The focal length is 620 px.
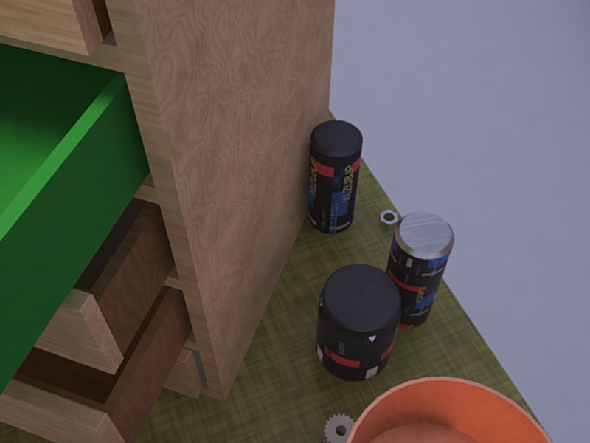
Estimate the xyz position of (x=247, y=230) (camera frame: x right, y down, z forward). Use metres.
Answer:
(-0.039, 0.008, 0.508)

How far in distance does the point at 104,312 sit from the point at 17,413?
0.13 m

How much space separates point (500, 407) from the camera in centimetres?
50.7

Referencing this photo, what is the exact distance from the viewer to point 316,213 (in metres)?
0.69

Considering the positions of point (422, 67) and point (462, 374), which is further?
point (422, 67)

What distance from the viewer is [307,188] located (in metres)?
0.70

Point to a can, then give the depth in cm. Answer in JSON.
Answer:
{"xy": [333, 175], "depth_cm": 63.1}

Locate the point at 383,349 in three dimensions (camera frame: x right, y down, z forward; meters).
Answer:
(0.079, 0.115, 0.559)

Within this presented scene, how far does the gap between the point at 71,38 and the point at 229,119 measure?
5.64 inches

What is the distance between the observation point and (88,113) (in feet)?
0.97

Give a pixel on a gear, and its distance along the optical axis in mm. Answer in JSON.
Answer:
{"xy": [336, 427], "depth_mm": 561}

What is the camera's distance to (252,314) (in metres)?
0.60

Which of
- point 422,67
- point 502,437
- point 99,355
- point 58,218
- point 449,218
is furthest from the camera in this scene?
point 422,67

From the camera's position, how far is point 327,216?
68.6 cm

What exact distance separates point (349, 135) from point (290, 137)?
84 millimetres

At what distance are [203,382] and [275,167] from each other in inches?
8.50

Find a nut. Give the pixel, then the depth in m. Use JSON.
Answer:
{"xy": [389, 215], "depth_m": 0.726}

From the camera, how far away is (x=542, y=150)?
2058mm

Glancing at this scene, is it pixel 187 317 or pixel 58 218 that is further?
pixel 187 317

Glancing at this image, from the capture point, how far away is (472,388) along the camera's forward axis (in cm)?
50.8
